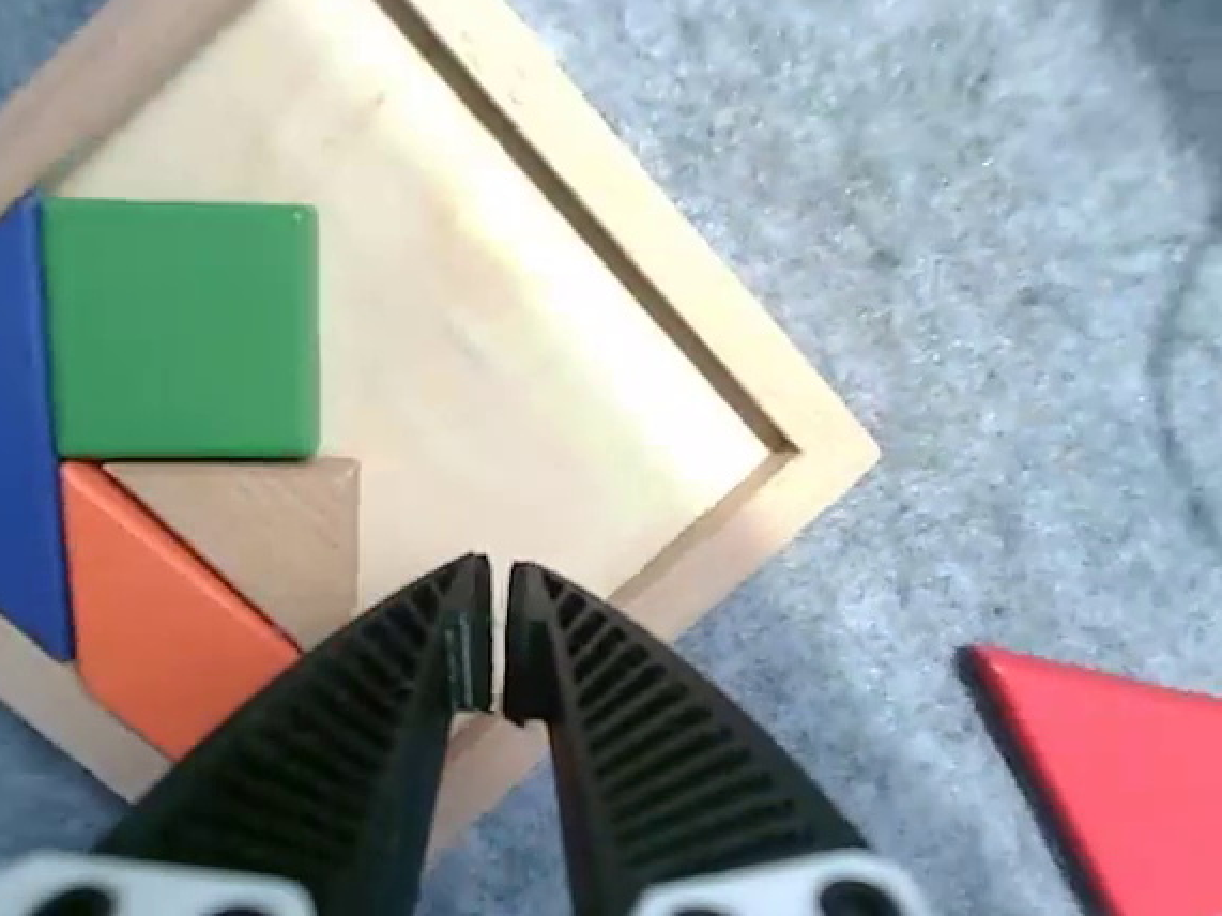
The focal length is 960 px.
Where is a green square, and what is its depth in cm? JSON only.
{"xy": [182, 304], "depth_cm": 13.1}
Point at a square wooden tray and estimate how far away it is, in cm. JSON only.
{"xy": [559, 386], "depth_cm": 14.7}
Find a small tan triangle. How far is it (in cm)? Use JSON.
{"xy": [272, 525], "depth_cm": 14.2}
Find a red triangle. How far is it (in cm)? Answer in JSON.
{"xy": [1120, 754], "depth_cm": 16.4}
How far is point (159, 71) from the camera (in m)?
0.129
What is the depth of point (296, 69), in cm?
13.5
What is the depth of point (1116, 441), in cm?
16.2
